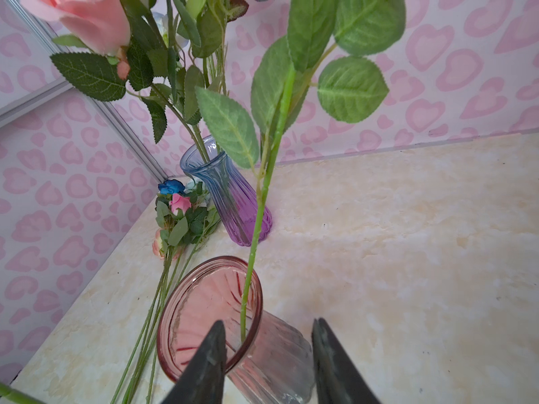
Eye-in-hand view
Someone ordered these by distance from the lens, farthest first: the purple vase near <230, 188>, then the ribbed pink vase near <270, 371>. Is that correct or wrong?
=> correct
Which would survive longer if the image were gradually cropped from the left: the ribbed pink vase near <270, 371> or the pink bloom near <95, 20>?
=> the ribbed pink vase
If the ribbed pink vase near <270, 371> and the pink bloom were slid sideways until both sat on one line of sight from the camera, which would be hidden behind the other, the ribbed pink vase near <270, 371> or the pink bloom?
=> the ribbed pink vase
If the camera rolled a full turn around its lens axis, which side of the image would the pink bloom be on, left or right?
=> left
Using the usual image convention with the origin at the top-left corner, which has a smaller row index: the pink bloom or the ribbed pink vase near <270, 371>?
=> the pink bloom
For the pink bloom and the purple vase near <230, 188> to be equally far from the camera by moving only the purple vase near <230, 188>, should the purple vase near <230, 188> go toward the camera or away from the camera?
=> toward the camera
